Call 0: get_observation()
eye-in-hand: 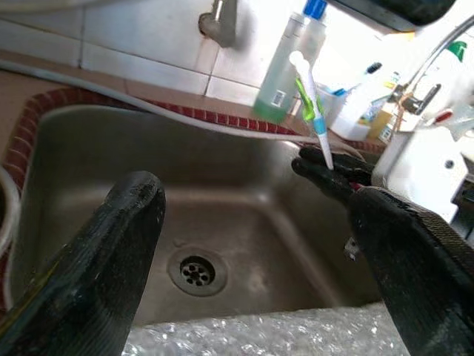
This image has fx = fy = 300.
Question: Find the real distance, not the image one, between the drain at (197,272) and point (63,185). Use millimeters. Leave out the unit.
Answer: 211

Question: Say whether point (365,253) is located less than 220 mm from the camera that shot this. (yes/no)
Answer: yes

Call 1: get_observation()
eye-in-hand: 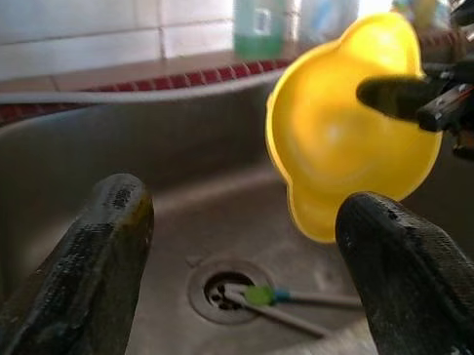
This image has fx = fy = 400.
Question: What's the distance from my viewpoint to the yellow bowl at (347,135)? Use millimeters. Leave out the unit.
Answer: 288

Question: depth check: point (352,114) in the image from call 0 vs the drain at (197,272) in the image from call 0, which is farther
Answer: point (352,114) in the image from call 0

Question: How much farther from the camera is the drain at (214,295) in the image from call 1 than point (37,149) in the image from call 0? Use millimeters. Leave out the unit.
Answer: 90

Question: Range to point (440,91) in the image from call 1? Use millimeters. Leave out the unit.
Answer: 219

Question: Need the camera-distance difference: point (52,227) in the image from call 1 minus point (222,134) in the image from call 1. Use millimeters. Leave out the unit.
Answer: -70

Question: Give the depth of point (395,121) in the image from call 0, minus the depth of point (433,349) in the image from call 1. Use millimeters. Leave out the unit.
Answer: 629

